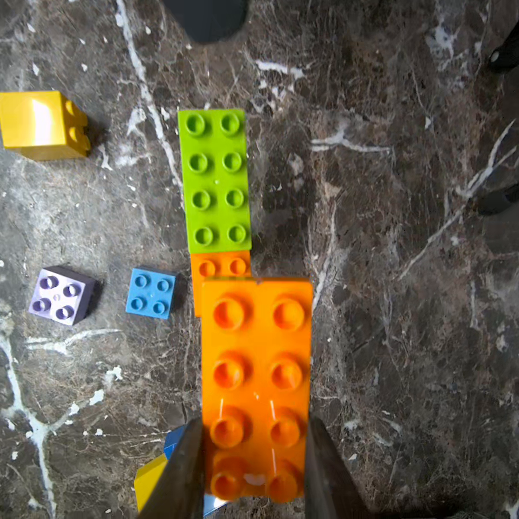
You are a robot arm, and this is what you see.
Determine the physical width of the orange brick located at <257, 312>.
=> 3.1 centimetres
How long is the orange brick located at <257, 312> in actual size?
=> 6.0 centimetres
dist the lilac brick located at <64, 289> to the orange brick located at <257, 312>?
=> 18.5 centimetres
